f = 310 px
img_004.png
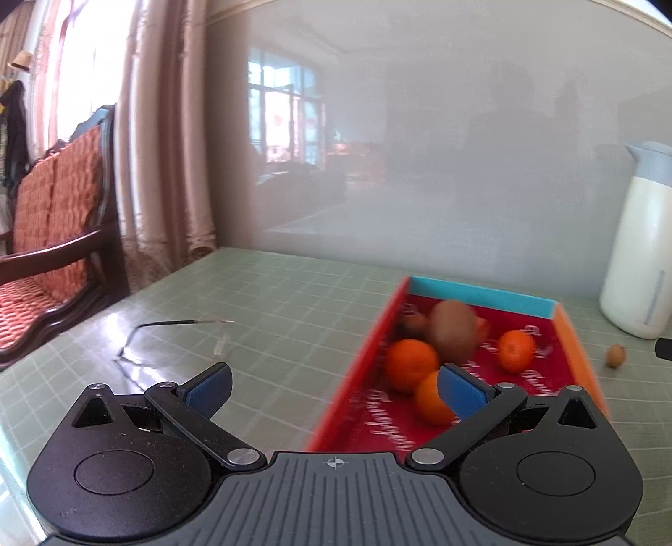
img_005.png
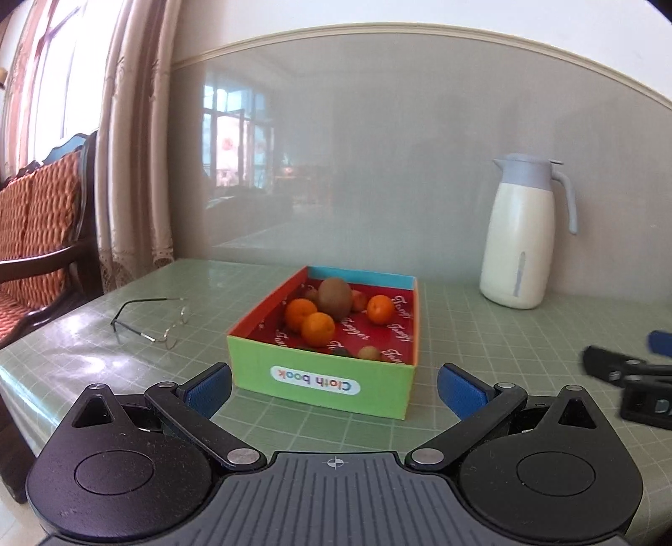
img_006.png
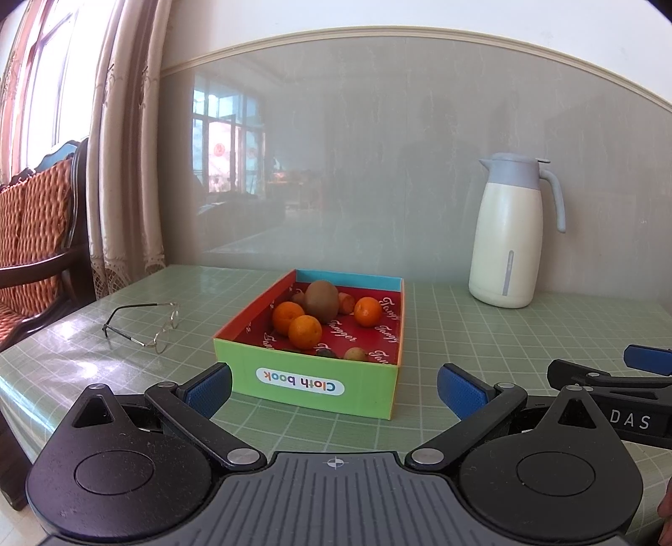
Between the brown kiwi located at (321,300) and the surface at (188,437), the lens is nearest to the surface at (188,437).
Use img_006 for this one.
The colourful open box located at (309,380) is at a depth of 251 millimetres.
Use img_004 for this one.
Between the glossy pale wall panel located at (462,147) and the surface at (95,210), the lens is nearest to the glossy pale wall panel located at (462,147).
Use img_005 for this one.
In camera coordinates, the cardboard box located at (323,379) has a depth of 250 millimetres.
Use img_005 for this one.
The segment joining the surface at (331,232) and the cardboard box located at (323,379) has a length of 448 millimetres.
